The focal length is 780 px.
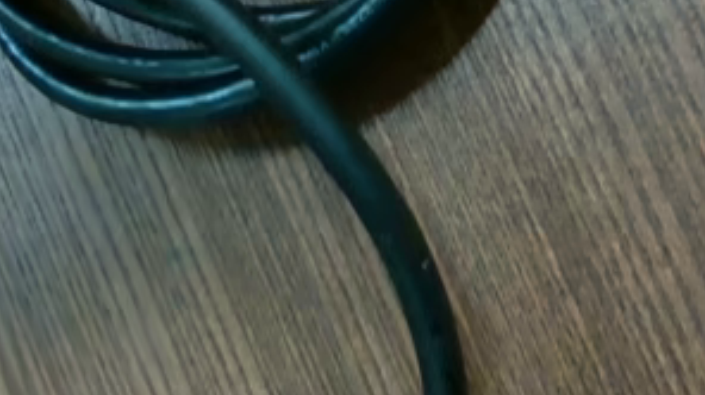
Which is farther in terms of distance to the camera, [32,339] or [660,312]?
[32,339]

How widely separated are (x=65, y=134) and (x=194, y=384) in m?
0.05

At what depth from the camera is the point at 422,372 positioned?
0.366ft

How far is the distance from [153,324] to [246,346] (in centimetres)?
1.6

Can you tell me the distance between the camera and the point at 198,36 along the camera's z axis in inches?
4.61

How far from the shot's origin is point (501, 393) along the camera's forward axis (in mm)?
112

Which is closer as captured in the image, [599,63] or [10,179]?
[599,63]

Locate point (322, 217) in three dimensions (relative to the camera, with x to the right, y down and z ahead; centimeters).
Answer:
(-0.5, 0.3, 11.7)

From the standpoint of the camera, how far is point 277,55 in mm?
105

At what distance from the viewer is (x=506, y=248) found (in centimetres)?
11.1

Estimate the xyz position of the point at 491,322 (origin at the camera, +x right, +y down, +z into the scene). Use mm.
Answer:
(20, 18, 112)

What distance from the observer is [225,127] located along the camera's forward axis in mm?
120

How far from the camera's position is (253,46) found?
10.5 centimetres

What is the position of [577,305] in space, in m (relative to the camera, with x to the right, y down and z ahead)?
(0.031, 0.015, 0.109)

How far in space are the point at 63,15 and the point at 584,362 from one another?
9.8cm

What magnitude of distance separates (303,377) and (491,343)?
29 mm

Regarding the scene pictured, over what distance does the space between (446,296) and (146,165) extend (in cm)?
5.2

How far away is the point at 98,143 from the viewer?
0.411 ft

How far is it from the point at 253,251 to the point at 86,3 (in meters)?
0.05

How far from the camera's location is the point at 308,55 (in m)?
0.11

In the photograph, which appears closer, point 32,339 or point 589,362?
point 589,362
